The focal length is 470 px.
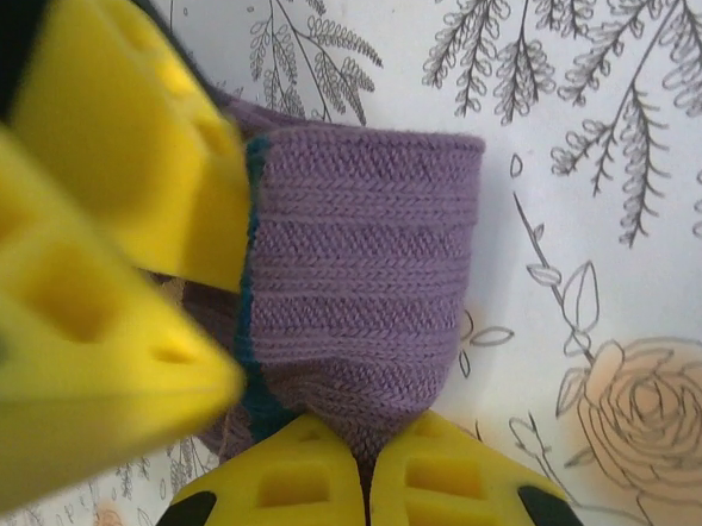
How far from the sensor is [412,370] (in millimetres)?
75

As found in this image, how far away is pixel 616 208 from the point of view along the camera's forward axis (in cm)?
7.8

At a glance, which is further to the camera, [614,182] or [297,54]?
[297,54]

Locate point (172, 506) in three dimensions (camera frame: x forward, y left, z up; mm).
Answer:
(60, 23, -32)

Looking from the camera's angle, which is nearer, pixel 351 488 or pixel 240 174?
pixel 351 488

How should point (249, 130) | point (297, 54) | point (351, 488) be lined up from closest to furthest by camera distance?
point (351, 488) < point (249, 130) < point (297, 54)

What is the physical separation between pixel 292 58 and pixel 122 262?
3.52 inches

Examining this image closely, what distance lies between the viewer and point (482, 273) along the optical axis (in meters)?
0.09

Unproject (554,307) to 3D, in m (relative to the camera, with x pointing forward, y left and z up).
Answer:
(0.084, -0.037, -0.008)

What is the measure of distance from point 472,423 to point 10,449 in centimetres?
7.7

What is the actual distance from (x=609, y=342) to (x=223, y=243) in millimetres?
73

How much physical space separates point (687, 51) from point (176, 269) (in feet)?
0.31

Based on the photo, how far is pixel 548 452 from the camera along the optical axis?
0.275 feet

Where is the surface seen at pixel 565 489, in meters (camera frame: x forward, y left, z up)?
(0.082, -0.039, -0.041)

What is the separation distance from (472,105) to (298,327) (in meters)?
0.06

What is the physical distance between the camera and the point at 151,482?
0.17m

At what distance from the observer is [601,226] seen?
79mm

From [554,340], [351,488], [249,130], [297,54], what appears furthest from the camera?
[297,54]

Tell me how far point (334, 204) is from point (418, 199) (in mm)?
12

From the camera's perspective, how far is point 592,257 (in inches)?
3.14

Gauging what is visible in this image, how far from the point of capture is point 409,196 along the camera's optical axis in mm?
68

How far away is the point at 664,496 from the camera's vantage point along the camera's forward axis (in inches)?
2.86

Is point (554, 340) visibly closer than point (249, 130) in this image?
Yes
